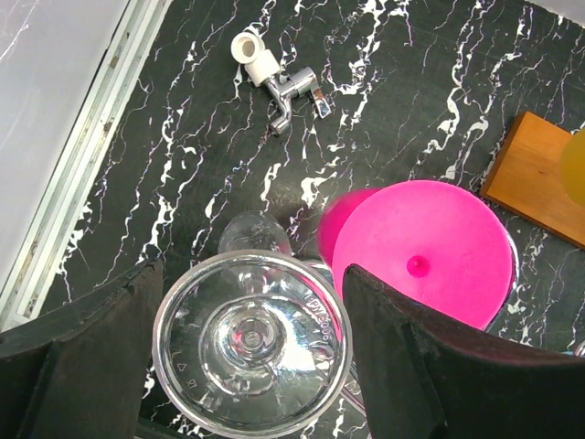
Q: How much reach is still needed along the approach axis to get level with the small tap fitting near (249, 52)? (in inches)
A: 14.7 inches
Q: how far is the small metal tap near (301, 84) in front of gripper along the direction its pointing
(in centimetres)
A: 35.9 centimetres
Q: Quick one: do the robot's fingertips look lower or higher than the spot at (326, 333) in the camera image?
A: higher
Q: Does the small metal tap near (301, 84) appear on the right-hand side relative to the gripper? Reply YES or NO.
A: YES
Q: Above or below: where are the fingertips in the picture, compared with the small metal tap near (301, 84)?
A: below
